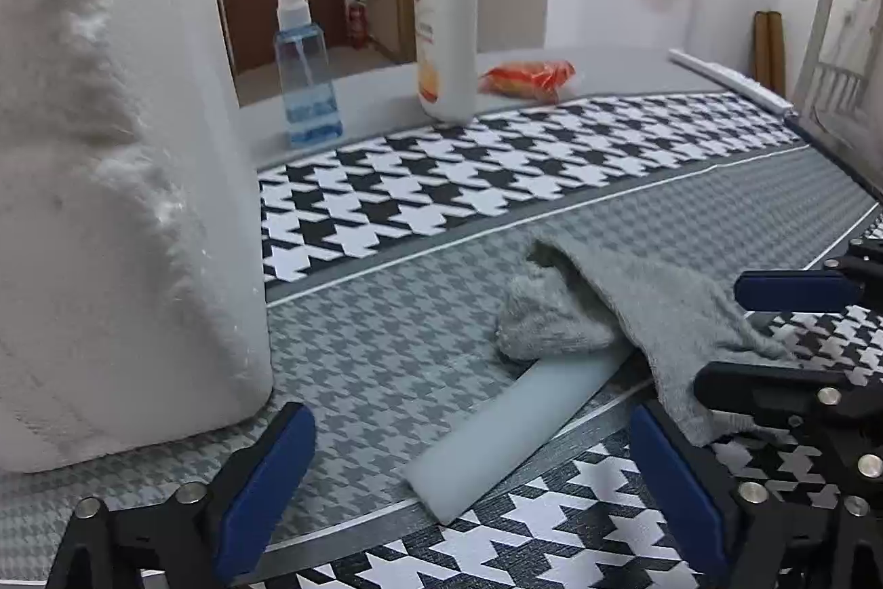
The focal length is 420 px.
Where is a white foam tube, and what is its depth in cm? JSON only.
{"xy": [506, 429], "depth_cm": 12.6}
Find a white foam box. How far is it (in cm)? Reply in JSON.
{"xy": [114, 319], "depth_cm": 8.0}
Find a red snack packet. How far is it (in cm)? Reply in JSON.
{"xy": [529, 80], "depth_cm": 31.7}
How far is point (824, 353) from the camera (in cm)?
15.3
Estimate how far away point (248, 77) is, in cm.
274.5
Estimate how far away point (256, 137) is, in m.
0.293
